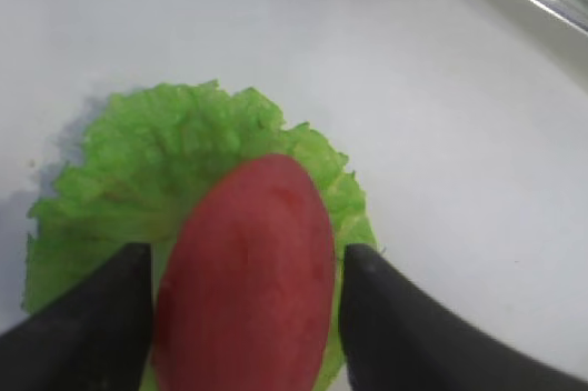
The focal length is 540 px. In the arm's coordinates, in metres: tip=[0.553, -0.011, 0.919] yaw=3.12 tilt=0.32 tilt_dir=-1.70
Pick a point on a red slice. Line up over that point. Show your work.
Red slice: pixel (243, 303)
Spot straight below the gripper: (249, 284)
Error right in the image ≈ -0.001 m
Error up in the image ≈ -0.002 m
Image right, in the arm's axes = (cos(yaw), sin(yaw)) = (cos(3.12), sin(3.12)) = (-1.000, 0.022)
Image up, in the arm's axes = (-sin(yaw), cos(yaw)) = (-0.022, -1.000)
Move = error right × image right + error up × image up = -0.001 × (-1.000, 0.022) + (-0.002) × (-0.022, -1.000) = (0.001, 0.002) m
Goal = tip + move = (0.553, -0.011) + (0.001, 0.002) = (0.554, -0.009) m
Length of the move = √(0.001² + 0.002²) = 0.002 m
Lined up before the move (within 0.02 m)? 0.002 < 0.02, so yes
